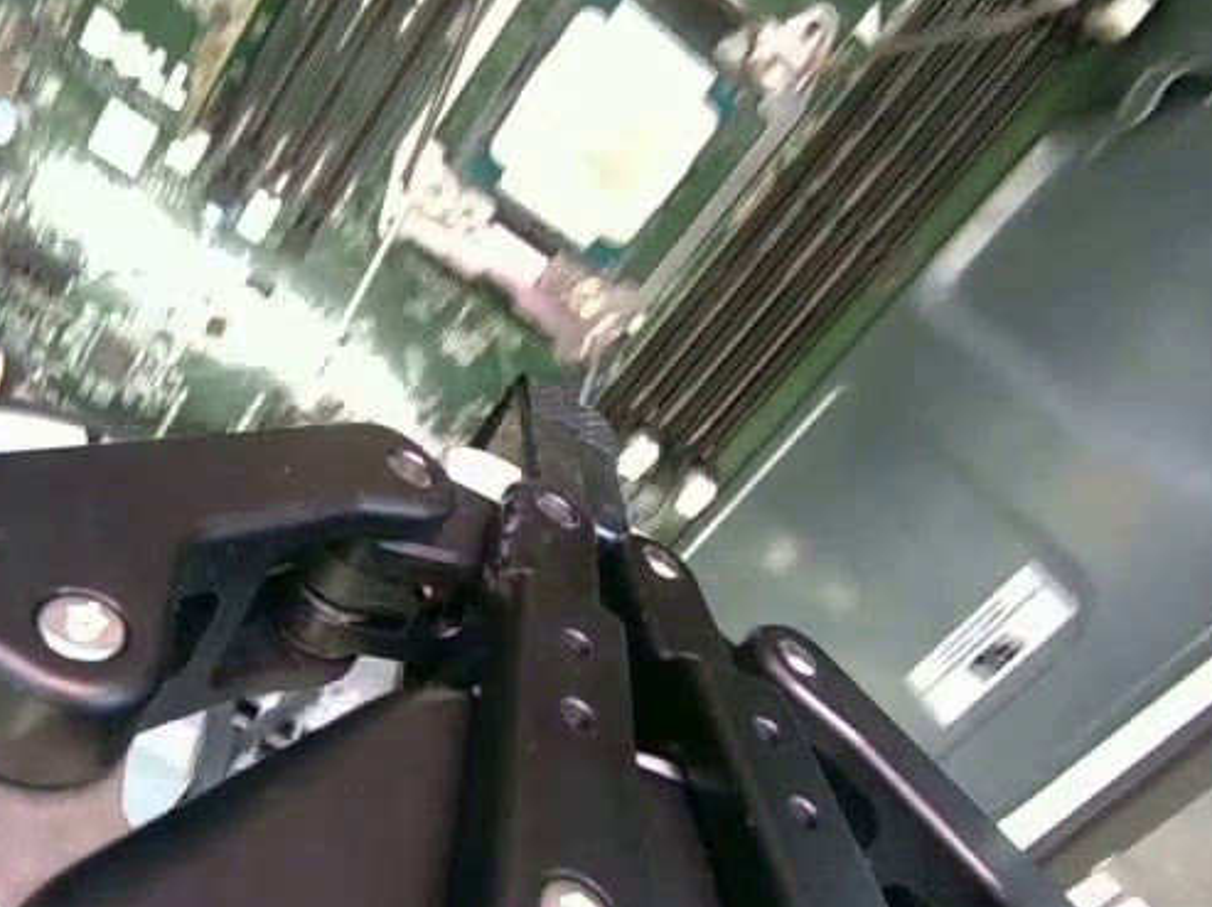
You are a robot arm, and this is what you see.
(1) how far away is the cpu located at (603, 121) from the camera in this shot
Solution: Approx. 23.3 cm.
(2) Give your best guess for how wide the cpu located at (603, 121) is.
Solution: Approx. 4.4 cm.
